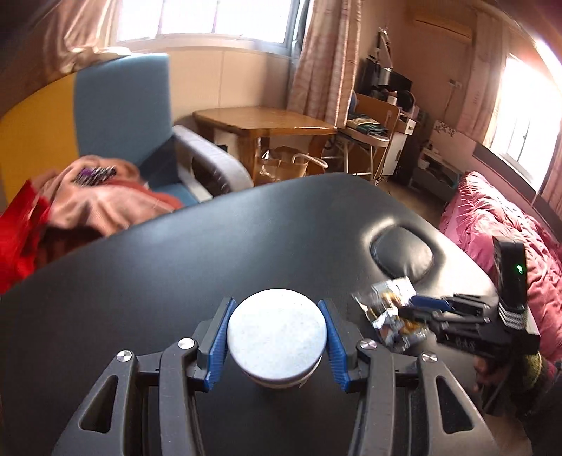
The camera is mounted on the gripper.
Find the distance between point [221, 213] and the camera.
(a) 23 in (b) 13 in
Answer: b
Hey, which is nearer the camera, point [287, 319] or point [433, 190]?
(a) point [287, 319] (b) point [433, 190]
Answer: a
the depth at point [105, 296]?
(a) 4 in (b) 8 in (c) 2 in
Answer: b
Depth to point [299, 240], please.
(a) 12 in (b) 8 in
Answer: a
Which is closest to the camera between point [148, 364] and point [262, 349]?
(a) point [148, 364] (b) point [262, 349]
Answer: a
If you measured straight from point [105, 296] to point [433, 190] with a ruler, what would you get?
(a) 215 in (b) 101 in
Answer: b
